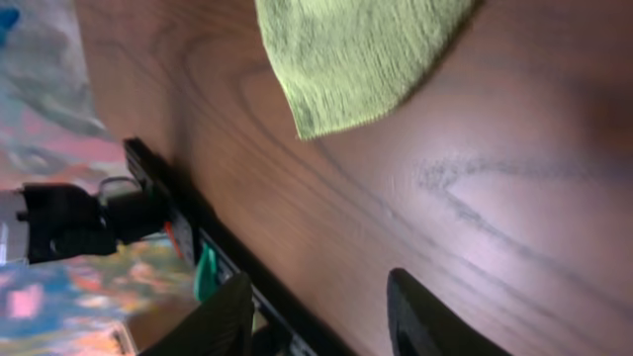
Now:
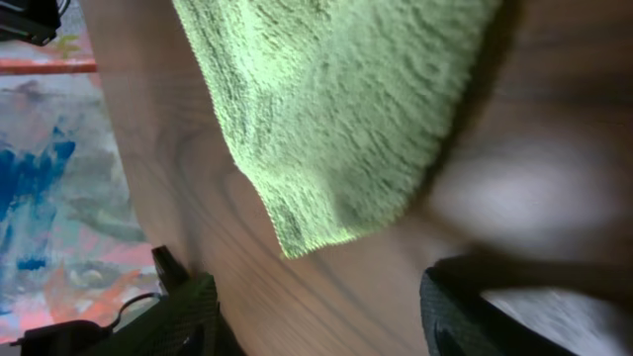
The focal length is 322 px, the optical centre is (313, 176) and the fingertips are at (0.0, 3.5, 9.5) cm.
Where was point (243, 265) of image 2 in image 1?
[244, 151]
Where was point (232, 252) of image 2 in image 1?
[234, 142]
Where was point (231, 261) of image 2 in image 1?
[229, 148]
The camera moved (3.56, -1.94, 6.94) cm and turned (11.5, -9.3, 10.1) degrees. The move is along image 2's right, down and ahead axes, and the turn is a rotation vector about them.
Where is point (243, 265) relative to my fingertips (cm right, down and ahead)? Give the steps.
Same point in image 1: (244, 151)
Lens distortion: small
Corrected for the turn = (244, 151) rotated by (-11.5, 9.3, -10.1) degrees = (299, 223)
Disparity in x = 299 - 243 = 56 px
Pixels from centre = 299 - 313 = -14 px
Depth = (focal length · move right - pixels from centre · move ahead) / disparity = (322 · 3.56 - (-14) · 6.94) / 56 = (1146.32 - (-97.16)) / 56 = 1243.48 / 56 = 22.2 cm
Right of the camera = (x - centre x) · depth / focal length = (243 - 313) · 22.2 / 322 = -4.8 cm
Down from the camera = (y - centre y) · depth / focal length = (265 - 176) · 22.2 / 322 = 6.1 cm
Offset = (right, down, depth) - fingertips = (-4.8, 6.1, 22.2) - (0.0, 3.5, 9.5) = (-4.8, 2.6, 12.7) cm
If I closed now, would that point be between the fingertips? no
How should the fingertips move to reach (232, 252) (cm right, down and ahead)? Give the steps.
Same point in image 1: (234, 142)
Lens distortion: small
Corrected for the turn = (234, 142) rotated by (-11.5, 9.3, -10.1) degrees = (289, 216)
Disparity in x = 289 - 232 = 57 px
Pixels from centre = 289 - 313 = -24 px
Depth = (focal length · move right - pixels from centre · move ahead) / disparity = (322 · 3.56 - (-24) · 6.94) / 57 = (1146.32 - (-166.56)) / 57 = 1312.88 / 57 = 23.0 cm
Right of the camera = (x - centre x) · depth / focal length = (232 - 313) · 23.0 / 322 = -5.8 cm
Down from the camera = (y - centre y) · depth / focal length = (252 - 176) · 23.0 / 322 = 5.4 cm
Offset = (right, down, depth) - fingertips = (-5.8, 5.4, 23.0) - (0.0, 3.5, 9.5) = (-5.8, 1.9, 13.5) cm
If I closed now, would that point be between the fingertips? no
